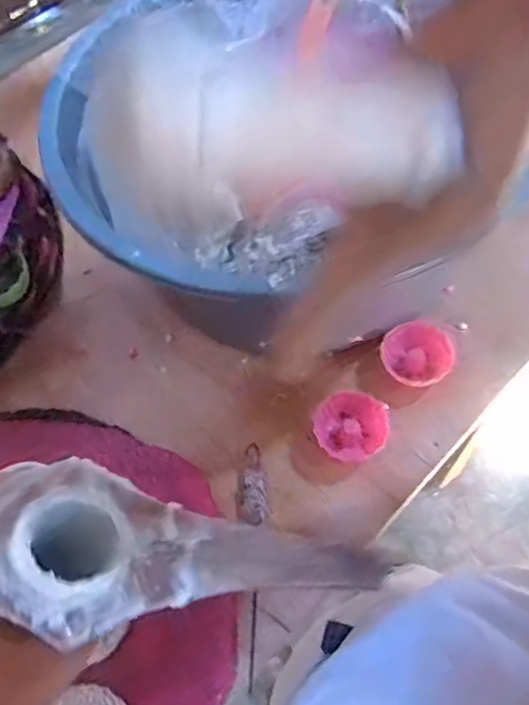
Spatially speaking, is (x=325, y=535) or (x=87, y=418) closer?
(x=325, y=535)

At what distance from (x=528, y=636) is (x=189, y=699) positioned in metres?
0.261

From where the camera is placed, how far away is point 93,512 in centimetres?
23.0

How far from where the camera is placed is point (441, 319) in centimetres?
56.7

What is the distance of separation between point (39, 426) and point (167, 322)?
6.08 inches

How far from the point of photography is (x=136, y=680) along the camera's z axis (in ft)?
1.357

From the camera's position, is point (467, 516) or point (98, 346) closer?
point (98, 346)

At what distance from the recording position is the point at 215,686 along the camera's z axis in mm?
412

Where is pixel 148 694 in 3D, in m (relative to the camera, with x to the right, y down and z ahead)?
(-0.084, 0.247, 0.410)

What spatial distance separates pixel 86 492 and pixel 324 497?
0.281m

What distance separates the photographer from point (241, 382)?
0.535 m

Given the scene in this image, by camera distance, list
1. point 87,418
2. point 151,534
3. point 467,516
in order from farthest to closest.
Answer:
point 467,516 → point 87,418 → point 151,534

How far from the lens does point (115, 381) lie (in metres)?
0.543

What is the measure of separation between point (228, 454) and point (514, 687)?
0.976 ft

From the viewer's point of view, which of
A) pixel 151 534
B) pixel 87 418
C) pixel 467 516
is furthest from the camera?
pixel 467 516

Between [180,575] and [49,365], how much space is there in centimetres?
37.4

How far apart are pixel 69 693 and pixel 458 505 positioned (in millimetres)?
1080

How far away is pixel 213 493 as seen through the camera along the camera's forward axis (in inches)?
18.97

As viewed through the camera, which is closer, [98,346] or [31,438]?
[31,438]

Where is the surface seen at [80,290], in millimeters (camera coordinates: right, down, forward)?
(-194, -65, 596)

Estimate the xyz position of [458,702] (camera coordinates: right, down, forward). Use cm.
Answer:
(8.9, 16.1, 26.0)

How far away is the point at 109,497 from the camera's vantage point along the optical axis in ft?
0.779

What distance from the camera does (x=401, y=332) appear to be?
1.704 feet
